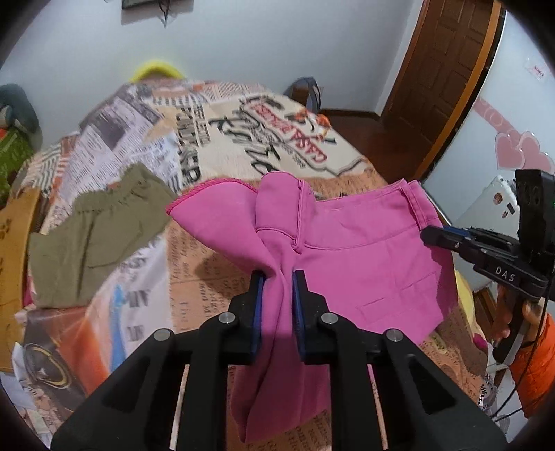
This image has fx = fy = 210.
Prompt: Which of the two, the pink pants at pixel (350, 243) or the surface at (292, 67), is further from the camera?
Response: the surface at (292, 67)

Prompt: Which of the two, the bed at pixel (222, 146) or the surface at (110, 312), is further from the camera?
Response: the bed at pixel (222, 146)

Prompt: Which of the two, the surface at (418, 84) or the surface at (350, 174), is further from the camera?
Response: the surface at (418, 84)

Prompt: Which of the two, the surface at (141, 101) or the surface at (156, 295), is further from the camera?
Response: the surface at (141, 101)

